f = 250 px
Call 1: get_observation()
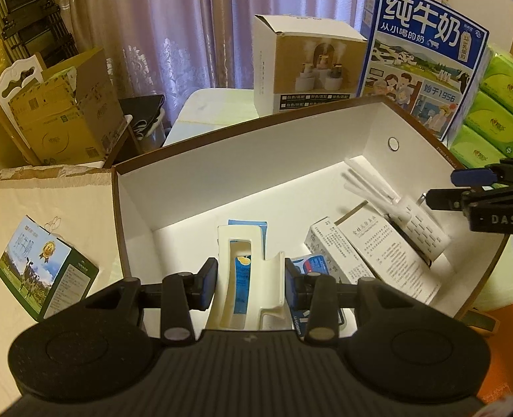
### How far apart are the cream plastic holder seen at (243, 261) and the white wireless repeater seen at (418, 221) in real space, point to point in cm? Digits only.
21.8

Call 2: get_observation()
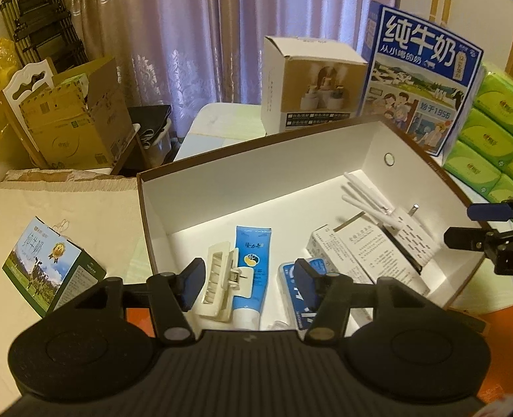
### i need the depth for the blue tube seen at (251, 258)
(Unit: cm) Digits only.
29.4

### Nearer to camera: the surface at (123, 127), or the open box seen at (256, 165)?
open box seen at (256, 165)

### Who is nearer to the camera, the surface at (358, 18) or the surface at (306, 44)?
surface at (306, 44)

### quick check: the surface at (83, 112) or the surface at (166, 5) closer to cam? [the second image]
surface at (83, 112)

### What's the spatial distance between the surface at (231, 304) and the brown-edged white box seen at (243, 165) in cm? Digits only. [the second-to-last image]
16.6

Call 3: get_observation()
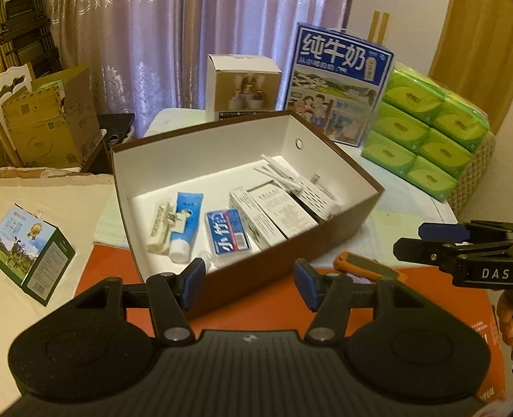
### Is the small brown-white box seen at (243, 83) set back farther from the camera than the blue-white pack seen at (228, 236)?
Yes.

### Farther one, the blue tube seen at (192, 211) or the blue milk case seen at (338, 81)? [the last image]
blue milk case

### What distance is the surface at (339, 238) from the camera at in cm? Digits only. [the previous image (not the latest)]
28.1

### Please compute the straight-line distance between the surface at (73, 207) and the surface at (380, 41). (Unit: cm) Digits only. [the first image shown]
91.7

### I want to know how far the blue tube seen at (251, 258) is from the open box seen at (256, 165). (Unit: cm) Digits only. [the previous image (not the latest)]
11.1

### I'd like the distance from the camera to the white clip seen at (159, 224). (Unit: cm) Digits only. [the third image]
34.1

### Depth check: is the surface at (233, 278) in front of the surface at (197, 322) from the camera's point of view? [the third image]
Yes.

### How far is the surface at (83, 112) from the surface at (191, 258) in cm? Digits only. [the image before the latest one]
75.6

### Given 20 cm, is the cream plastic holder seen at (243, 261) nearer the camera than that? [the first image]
Yes.

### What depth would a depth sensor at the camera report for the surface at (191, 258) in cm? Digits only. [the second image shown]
30.0

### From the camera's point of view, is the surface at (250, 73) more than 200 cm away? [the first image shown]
No.

